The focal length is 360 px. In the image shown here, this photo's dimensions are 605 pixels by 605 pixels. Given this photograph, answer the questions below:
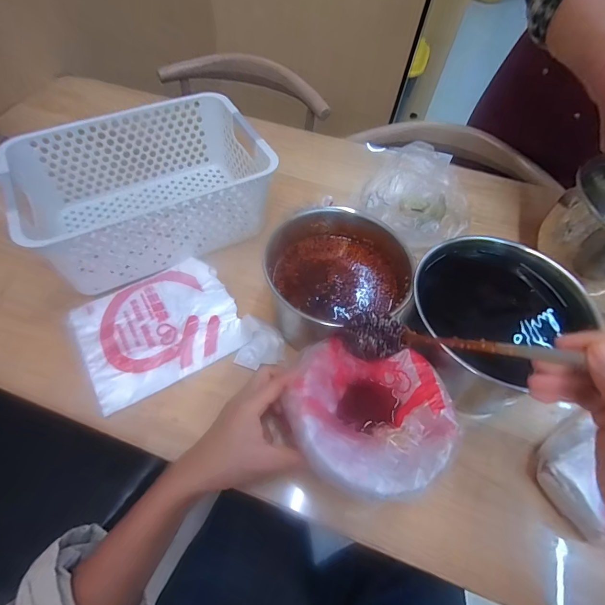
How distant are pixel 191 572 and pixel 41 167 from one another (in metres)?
0.59

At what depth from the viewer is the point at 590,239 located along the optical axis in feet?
1.49

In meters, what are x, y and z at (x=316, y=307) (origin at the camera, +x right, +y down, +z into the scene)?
(0.014, 0.004, 0.395)

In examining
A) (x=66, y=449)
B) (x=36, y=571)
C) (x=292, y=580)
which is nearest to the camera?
(x=36, y=571)

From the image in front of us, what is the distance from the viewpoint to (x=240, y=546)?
52.3 cm

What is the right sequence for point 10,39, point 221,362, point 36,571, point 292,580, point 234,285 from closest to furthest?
point 36,571 < point 221,362 < point 234,285 < point 292,580 < point 10,39

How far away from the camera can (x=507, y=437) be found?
0.40 m

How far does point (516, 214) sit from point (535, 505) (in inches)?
16.41

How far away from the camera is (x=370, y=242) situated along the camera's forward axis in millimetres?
447

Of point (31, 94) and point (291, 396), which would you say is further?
point (31, 94)

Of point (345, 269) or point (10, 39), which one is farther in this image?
point (10, 39)

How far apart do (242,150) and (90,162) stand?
8.58 inches

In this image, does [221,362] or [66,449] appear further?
[66,449]

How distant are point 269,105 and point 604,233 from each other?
113.6cm

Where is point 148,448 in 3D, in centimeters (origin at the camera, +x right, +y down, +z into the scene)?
(-16.0, 14.9, 36.3)

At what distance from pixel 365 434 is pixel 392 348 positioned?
9.0 cm

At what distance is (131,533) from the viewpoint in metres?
0.29

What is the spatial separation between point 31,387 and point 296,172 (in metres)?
0.49

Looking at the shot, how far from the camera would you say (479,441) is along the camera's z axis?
396mm

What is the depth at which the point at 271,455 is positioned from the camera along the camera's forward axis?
12.63 inches

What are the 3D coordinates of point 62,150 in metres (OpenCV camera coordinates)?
(-0.325, -0.205, 0.454)

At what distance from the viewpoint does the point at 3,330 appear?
39.7 centimetres

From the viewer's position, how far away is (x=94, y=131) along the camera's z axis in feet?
1.51
